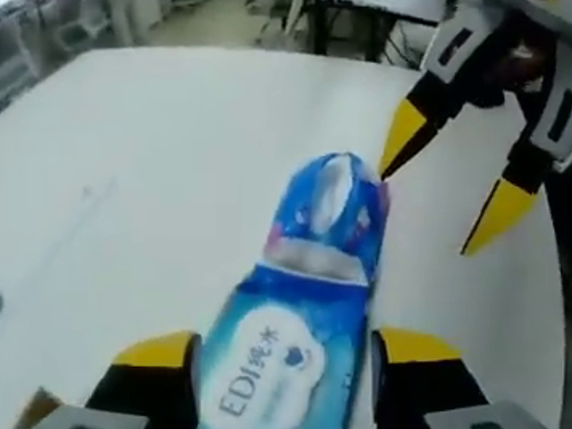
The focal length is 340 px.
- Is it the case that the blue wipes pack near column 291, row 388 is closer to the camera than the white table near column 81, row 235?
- Yes
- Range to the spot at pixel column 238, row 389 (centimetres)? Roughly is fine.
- 21 cm, roughly.
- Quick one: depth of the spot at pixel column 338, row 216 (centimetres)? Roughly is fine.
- About 29 cm.
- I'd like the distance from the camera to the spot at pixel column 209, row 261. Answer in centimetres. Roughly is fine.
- That's 33 cm.
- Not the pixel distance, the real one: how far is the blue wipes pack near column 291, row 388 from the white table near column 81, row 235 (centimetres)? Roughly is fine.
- Approximately 31 cm.
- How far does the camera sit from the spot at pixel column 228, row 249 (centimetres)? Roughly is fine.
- Close to 34 cm.
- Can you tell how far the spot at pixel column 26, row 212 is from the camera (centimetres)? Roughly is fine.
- About 39 cm from the camera.
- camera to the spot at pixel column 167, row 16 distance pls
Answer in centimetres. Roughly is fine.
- It's roughly 362 cm from the lens.
